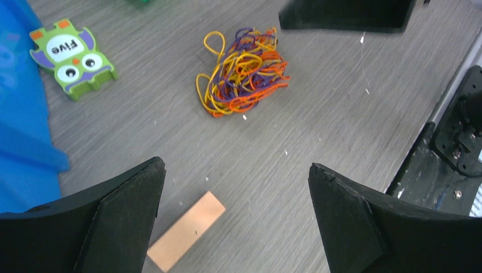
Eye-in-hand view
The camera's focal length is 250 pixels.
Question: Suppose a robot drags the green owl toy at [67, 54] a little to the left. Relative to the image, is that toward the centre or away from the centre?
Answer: away from the centre

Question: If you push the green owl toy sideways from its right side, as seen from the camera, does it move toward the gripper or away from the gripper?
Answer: away from the gripper

